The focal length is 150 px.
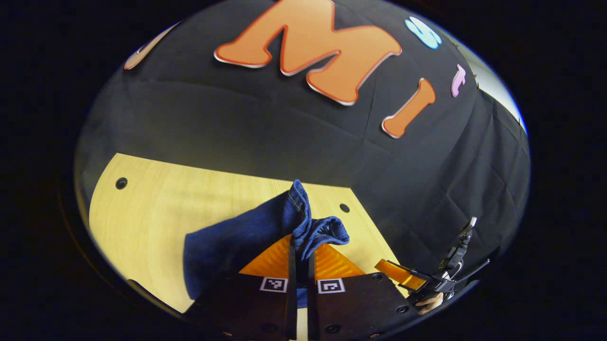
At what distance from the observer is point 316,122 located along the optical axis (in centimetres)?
37.0

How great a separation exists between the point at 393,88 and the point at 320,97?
0.21 meters

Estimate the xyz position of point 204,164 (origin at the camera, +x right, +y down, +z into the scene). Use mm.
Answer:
(-300, -33, 391)

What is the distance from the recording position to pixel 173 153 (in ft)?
1.06

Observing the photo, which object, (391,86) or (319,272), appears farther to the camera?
(391,86)

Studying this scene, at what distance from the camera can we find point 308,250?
10.4 centimetres

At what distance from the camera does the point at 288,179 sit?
1.763 ft

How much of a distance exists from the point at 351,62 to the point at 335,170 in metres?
0.41

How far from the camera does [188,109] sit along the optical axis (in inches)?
9.72

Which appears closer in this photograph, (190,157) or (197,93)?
(197,93)

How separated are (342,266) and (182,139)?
448 mm

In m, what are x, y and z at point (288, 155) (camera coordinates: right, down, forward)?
(-0.042, -0.062, 0.442)

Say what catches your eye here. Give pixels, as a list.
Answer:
- jeans (246,237)
- wooden table (156,208)

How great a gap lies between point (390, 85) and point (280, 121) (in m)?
0.32

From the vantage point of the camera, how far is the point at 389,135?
17.35 inches

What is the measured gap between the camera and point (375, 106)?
1.122 ft

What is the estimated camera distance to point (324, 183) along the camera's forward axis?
0.61m

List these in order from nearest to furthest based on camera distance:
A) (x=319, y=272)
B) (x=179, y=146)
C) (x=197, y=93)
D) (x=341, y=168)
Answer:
(x=319, y=272) < (x=197, y=93) < (x=179, y=146) < (x=341, y=168)
